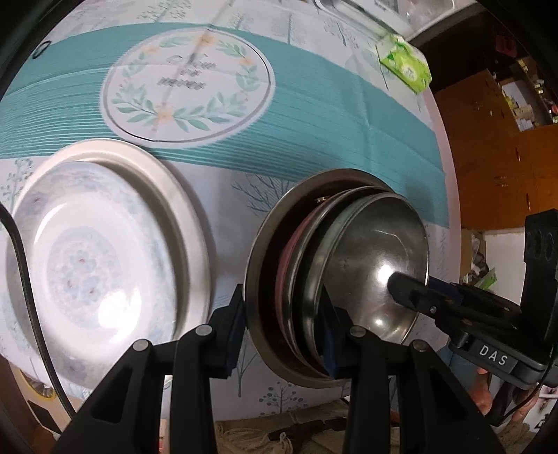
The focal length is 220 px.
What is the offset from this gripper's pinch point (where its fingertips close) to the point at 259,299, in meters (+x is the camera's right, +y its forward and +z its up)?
(-0.009, -0.027, 0.003)

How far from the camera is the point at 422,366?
0.053 meters

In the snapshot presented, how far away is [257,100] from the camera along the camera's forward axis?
0.195 m

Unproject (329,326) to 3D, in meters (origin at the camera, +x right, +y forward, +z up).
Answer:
(0.022, 0.082, -0.037)

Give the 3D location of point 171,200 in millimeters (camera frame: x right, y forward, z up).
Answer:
(-79, 144, 27)

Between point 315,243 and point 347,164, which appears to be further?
point 347,164

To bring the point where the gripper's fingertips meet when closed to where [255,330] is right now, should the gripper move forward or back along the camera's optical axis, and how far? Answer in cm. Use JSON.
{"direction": "back", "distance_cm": 2.7}

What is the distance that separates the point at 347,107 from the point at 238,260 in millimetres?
244

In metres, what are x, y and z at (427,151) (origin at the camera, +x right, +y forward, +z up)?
(0.295, 0.322, 0.168)

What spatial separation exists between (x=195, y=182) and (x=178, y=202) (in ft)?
0.101

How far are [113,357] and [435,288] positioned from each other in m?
0.286

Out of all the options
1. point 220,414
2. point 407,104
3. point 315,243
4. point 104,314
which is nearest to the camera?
point 315,243

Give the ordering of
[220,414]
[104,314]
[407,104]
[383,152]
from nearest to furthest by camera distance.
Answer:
[104,314], [220,414], [383,152], [407,104]

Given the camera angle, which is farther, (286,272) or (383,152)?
(383,152)

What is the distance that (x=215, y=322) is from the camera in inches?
3.34

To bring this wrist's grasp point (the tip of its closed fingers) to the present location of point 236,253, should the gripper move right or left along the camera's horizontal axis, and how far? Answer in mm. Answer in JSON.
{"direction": "left", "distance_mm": 35}

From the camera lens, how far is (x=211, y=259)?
17.1 centimetres

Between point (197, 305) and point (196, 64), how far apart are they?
24.8 cm

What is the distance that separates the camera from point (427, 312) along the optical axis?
0.115 meters

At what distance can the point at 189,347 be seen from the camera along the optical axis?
2.59 inches

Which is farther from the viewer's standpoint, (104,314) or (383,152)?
(383,152)

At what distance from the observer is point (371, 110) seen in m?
0.263

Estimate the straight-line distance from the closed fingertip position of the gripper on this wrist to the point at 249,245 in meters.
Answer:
0.065

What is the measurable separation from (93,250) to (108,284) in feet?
0.094

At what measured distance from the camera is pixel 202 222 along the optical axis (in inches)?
6.68

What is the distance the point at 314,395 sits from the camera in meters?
0.199

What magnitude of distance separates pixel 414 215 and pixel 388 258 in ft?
0.128
